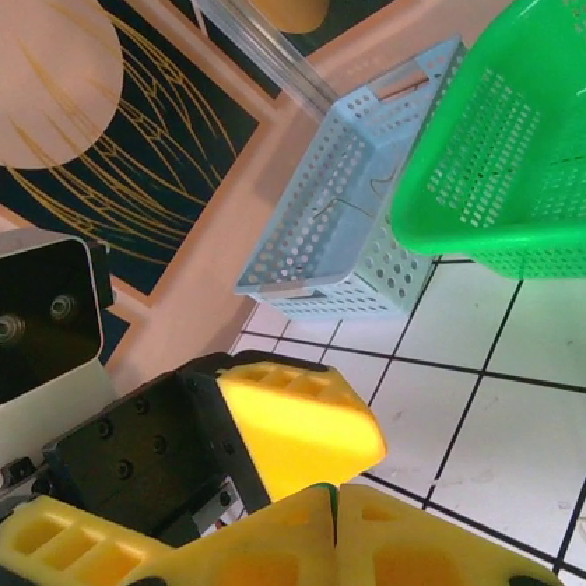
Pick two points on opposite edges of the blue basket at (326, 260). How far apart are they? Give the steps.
Physical size: about 31.0 cm
Opposite edges: (312, 318), (458, 39)
Size in the image = sqrt((458 - 312)^2 + (318 - 39)^2) = 315 px
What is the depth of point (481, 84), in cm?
45.4
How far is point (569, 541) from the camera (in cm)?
29.4
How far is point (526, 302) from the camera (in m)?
0.405
